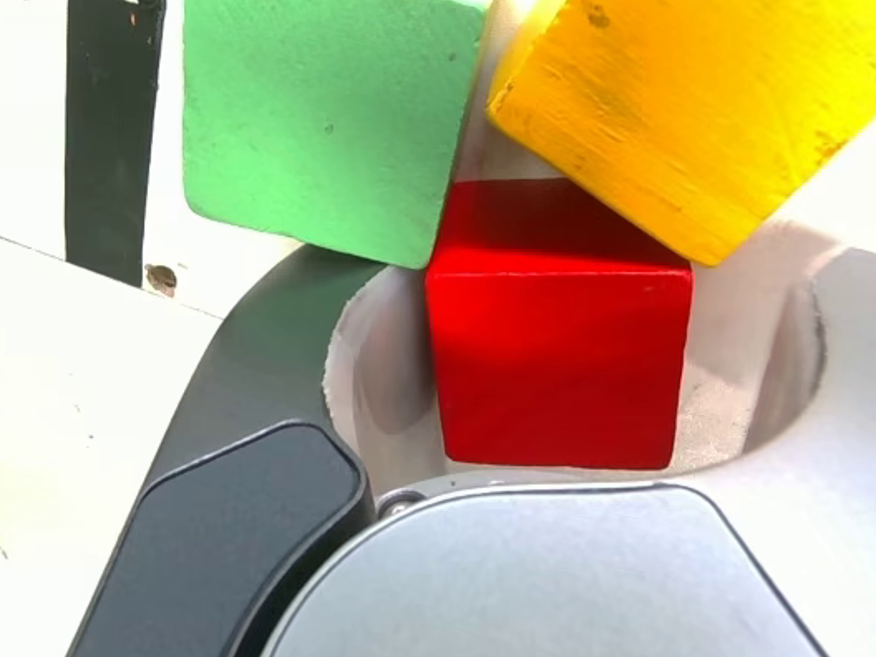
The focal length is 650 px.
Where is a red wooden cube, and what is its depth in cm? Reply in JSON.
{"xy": [558, 369], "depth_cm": 10.5}
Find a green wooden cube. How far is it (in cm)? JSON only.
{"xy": [321, 103], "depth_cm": 8.8}
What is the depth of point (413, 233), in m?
0.095
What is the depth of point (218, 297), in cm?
15.9
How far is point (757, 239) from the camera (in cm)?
13.1
